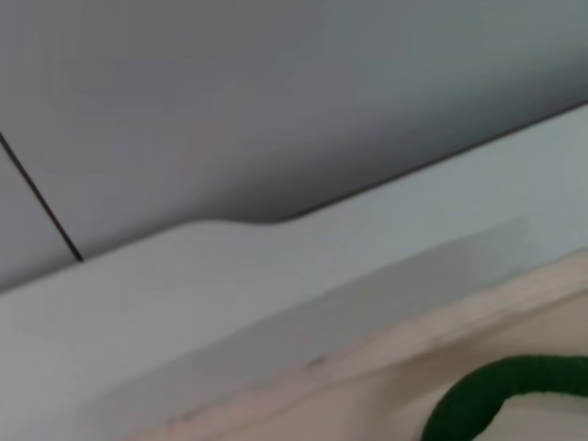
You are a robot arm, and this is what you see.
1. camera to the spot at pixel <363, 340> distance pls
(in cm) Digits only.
27.9
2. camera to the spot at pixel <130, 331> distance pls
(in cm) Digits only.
28.2
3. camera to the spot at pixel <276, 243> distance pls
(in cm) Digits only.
30.2
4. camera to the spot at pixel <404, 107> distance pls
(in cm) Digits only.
31.9
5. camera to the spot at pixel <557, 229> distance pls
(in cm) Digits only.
30.5
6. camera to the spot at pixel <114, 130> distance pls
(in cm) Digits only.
24.7
